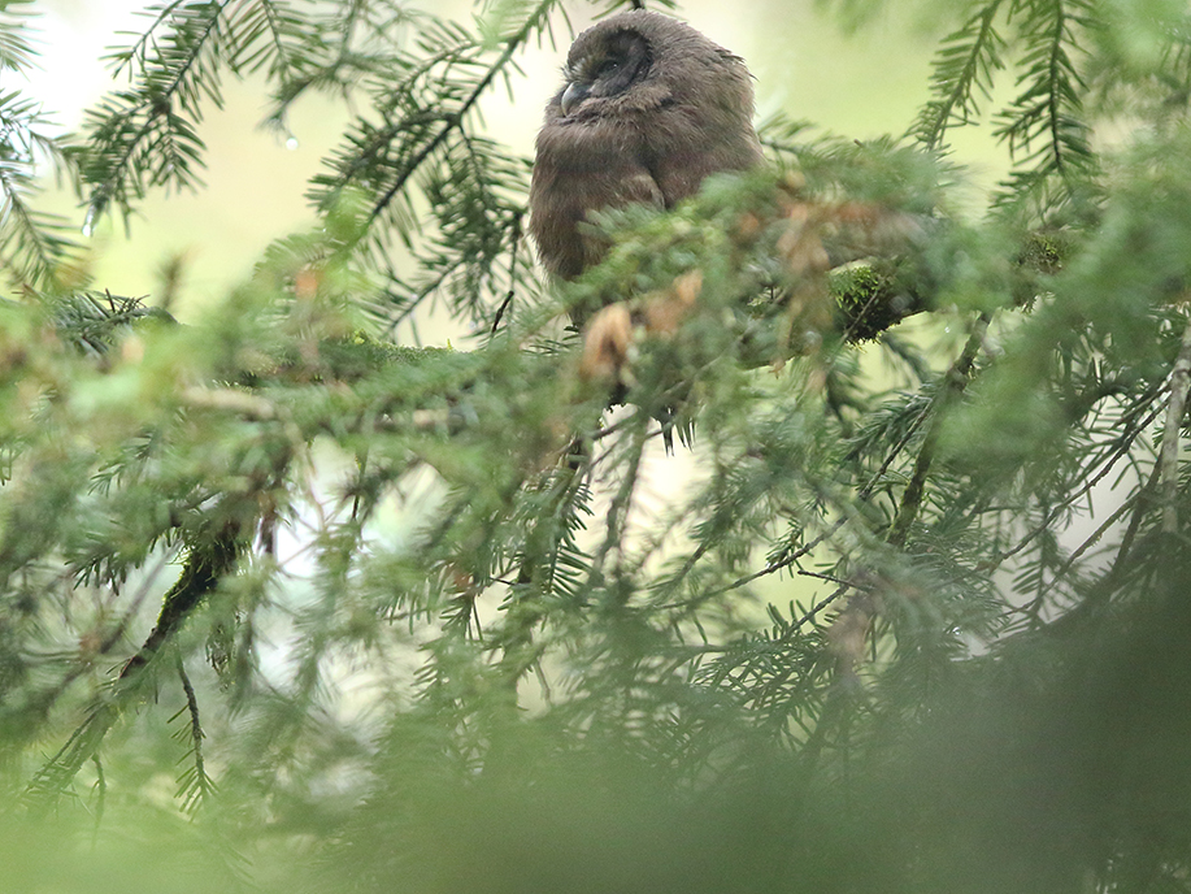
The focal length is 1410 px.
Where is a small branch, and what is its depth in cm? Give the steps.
Position in the image: (931, 432)
Endpoints: (890, 543), (983, 313)
Apparent size = sqrt((983 - 890)**2 + (543 - 313)**2) = 248 px
True size ~ 10.5 cm
Distance = focal length * true size / apparent size = 1410 * 10.5 / 248 = 59.7 cm
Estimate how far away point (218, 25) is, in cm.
82.0
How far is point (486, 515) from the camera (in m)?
0.524
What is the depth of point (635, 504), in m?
0.552
